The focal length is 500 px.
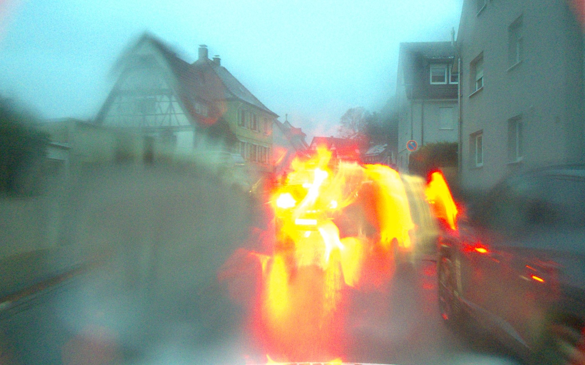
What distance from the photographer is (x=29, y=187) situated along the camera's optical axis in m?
9.53

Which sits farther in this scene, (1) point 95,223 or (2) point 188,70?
(2) point 188,70

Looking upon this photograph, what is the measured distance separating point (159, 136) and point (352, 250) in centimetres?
2718

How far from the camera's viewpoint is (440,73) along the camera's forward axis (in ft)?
107

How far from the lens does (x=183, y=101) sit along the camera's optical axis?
3560 cm

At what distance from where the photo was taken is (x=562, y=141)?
1160 cm

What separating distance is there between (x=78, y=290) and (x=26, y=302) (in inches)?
25.4

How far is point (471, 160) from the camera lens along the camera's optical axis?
19815 millimetres

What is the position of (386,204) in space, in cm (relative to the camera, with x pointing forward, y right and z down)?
(1318, 251, 57)

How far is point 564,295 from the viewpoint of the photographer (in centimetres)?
296

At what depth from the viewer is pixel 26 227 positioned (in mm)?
9018

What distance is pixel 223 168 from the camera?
29.2 meters

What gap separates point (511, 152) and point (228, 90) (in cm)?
3105

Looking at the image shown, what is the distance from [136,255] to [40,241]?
1743 millimetres

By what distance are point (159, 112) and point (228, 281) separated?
30223mm

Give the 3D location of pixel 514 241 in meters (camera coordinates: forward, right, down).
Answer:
(4.07, 1.83, 0.46)

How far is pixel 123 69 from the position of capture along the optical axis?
35919 millimetres

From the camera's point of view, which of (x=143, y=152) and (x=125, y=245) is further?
(x=143, y=152)

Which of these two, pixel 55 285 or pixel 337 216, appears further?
pixel 337 216

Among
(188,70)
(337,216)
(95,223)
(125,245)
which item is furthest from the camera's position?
(188,70)

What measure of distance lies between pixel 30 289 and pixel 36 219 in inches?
127

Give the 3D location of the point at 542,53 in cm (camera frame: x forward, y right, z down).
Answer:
(1283, 649, -319)

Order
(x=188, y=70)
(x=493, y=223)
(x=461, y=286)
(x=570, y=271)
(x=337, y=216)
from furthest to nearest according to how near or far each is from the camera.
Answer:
(x=188, y=70) → (x=337, y=216) → (x=461, y=286) → (x=493, y=223) → (x=570, y=271)
